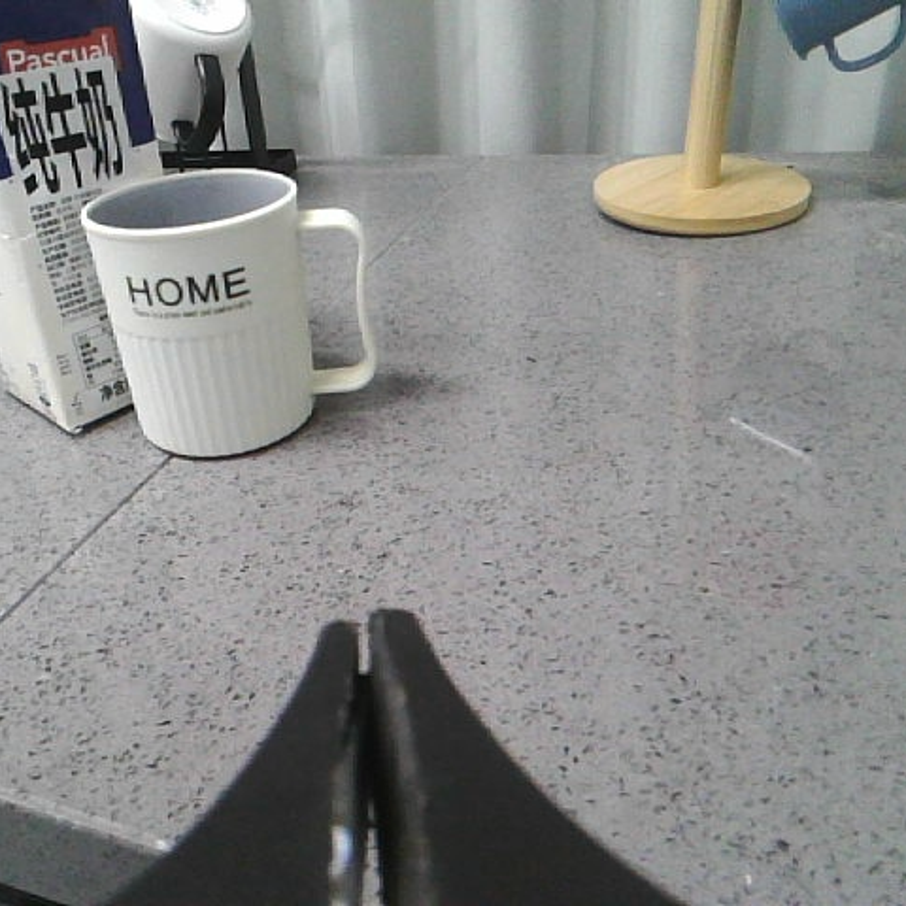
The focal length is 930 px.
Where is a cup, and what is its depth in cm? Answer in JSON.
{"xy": [197, 250], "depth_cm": 32.5}
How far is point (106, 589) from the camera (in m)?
0.308
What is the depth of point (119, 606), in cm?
29.9
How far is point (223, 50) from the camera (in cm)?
59.2
